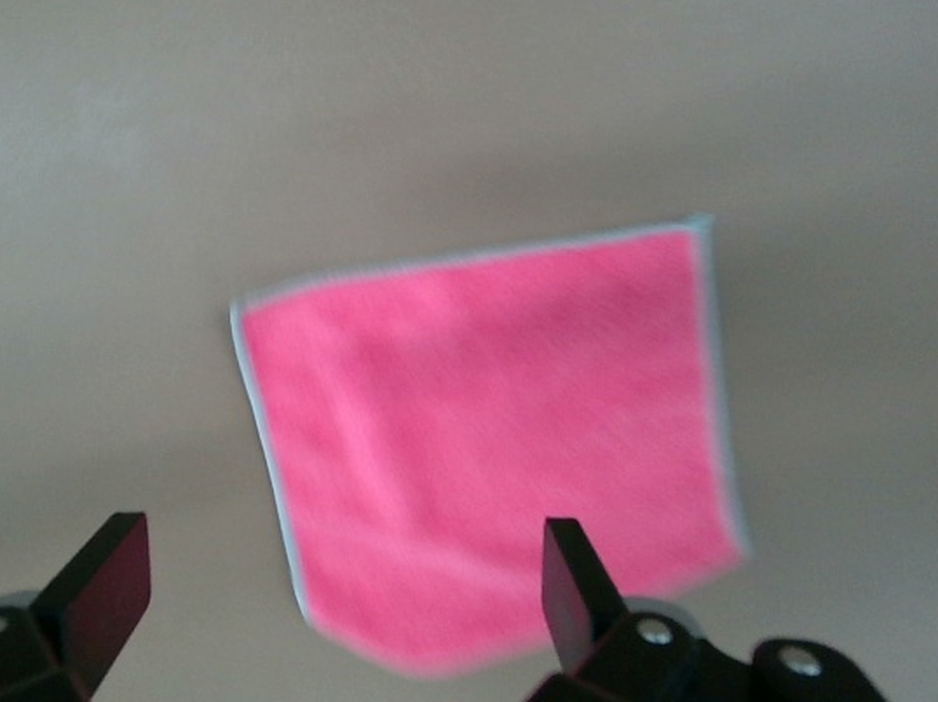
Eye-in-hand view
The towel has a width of 9.4 in.
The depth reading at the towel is 13.7 in.
